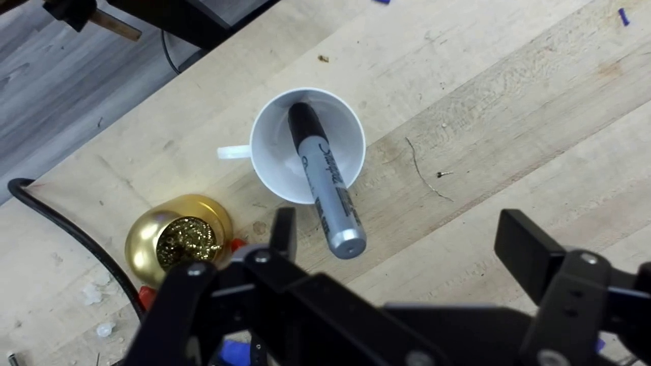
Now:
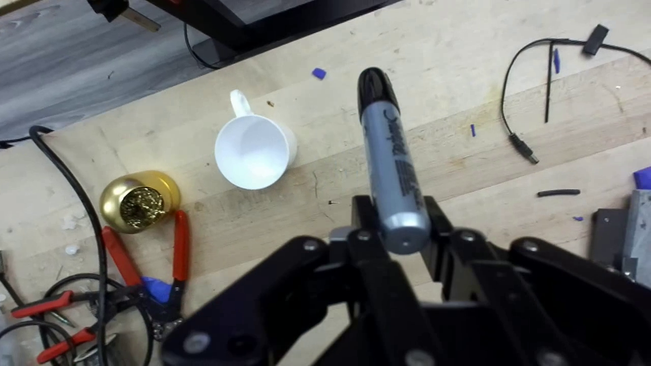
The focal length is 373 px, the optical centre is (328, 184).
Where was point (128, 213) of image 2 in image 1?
[169, 261]
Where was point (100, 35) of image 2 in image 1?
[79, 82]
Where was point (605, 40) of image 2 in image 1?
out of view
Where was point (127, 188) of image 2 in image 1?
[159, 225]
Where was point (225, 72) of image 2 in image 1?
[249, 31]
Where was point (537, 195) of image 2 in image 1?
out of view
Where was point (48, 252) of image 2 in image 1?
[75, 340]
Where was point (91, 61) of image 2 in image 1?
[76, 112]
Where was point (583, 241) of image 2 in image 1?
out of view
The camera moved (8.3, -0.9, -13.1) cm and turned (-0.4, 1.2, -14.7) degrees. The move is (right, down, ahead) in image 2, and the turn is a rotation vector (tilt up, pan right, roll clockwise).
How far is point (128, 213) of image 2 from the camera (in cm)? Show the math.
Match in image 1: (169, 261)
Lens distortion: small
Without the rotation = (169, 261) rotated by (0.4, -1.2, 14.7) degrees = (146, 215)
Parallax in x = 146 - 128 = 18 px
Pixels from centre = 146 - 328 = -182 px
Depth = (focal length * move right - pixels from centre * move ahead) / parallax = (373 * 8.3 - (-182) * (-13.1)) / 18 = (3095.9 - 2384.2) / 18 = 711.7 / 18 = 39.5 cm
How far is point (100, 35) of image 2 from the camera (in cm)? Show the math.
Match in image 1: (79, 82)
Lens distortion: small
Without the rotation = (79, 82) rotated by (0.4, -1.2, 14.7) degrees = (102, 16)
Parallax in y = 16 - 35 = -19 px
Pixels from centre = 16 - 184 = -168 px
Depth = (focal length * move down - pixels from centre * move ahead) / parallax = (373 * (-0.9) - (-168) * (-13.1)) / (-19) = (-335.7 - 2200.8) / (-19) = -2536.5 / (-19) = 133.5 cm
